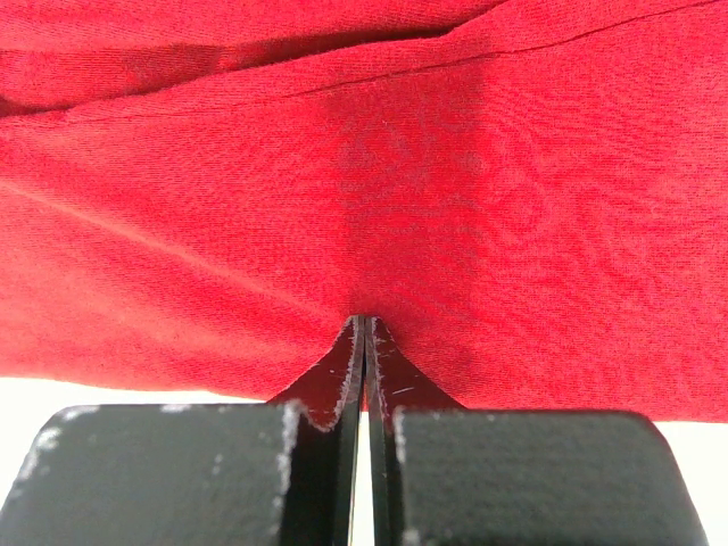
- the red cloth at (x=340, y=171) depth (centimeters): 12.6
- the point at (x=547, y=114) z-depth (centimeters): 10.9
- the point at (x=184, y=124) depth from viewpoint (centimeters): 12.9
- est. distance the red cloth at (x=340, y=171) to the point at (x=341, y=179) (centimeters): 0.2
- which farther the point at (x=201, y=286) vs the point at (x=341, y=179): point at (x=201, y=286)
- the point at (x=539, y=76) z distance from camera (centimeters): 10.6
